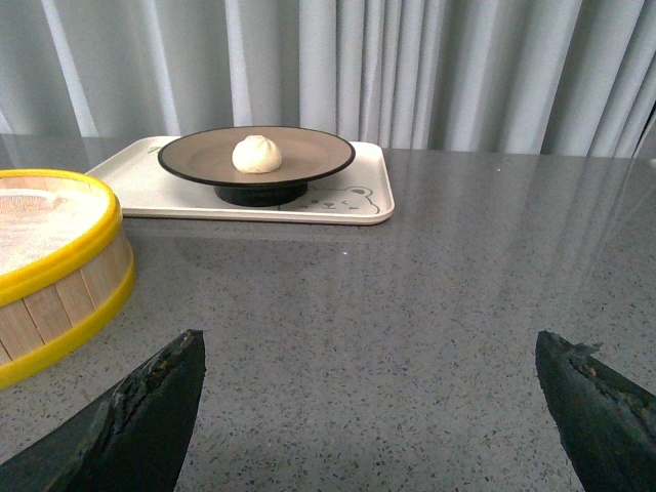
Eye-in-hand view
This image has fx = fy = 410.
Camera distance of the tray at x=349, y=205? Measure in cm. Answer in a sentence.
That's 46.7 centimeters.
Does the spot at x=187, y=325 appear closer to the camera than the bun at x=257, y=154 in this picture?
Yes.
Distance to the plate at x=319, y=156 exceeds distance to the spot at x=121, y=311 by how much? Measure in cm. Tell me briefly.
Around 21.9 centimeters, I think.
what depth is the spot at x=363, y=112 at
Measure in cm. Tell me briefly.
Around 65.3 centimeters.
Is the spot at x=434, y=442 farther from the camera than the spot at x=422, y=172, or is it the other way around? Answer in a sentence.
I'd go with the spot at x=422, y=172.
